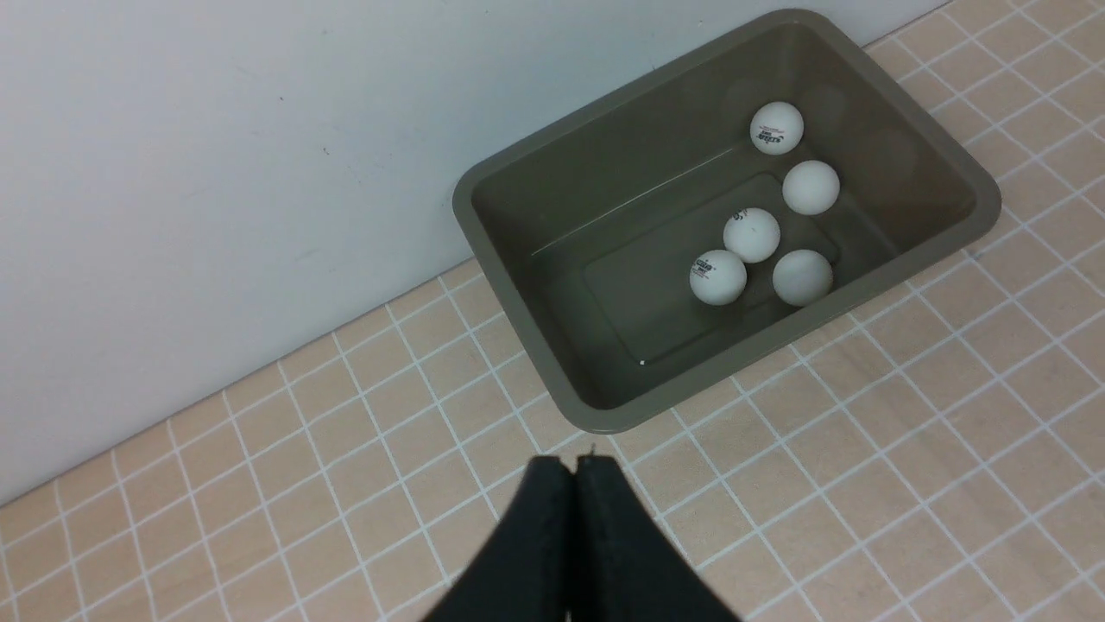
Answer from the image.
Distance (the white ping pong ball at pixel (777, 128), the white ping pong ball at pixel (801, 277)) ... 13 cm
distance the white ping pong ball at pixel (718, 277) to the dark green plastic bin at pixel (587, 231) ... 12 cm
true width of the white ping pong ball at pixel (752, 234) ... 4 cm
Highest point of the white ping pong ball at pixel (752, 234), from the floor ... 4 cm
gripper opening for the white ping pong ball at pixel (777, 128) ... 4 cm
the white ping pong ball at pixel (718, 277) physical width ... 4 cm
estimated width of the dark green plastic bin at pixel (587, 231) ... 30 cm
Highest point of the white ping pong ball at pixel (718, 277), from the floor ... 4 cm
